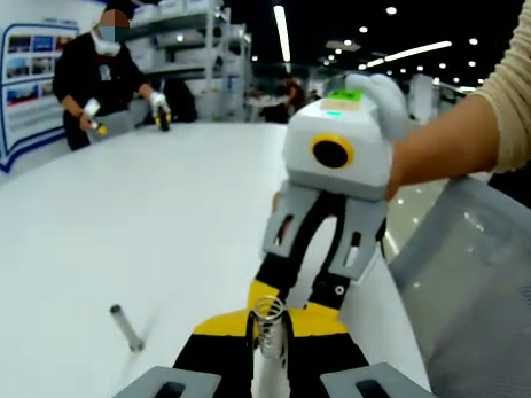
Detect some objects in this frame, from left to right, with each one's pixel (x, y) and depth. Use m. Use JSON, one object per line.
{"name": "metal cylinder", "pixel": [135, 343], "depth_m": 0.170}
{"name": "metal storage shelf", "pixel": [218, 40], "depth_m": 2.553}

